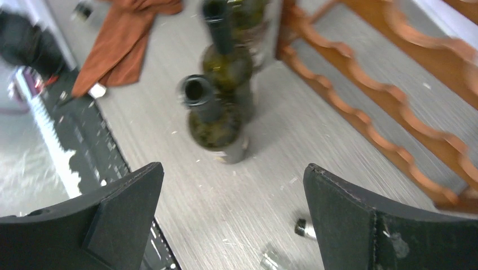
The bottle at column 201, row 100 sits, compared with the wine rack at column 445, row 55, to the left in the photo.
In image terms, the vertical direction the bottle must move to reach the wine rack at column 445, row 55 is up.
